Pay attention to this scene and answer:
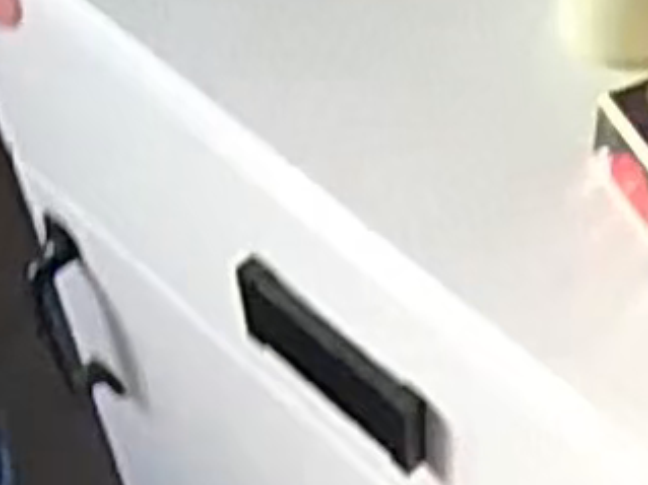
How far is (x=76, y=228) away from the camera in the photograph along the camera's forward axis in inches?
22.17

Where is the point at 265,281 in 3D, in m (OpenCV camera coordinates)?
(-0.017, 0.011, 0.431)

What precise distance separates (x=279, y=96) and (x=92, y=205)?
17.9cm

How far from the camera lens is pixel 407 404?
408 millimetres

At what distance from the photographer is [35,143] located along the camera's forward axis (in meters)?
0.540

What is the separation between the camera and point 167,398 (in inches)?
24.47

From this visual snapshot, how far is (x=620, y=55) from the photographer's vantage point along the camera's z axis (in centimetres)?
36.1

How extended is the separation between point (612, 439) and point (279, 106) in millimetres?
124

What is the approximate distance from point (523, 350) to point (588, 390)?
18 millimetres

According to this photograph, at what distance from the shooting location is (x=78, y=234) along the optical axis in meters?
0.563

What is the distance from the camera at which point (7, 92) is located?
527 mm

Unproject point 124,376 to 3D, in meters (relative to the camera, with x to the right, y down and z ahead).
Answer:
(-0.087, 0.059, 0.644)

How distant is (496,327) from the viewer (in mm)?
329

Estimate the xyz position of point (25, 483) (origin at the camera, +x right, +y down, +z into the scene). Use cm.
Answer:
(-22.5, 18.2, 111.8)

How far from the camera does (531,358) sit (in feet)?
1.066

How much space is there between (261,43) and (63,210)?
20.4 centimetres

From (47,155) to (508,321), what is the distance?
0.259 m
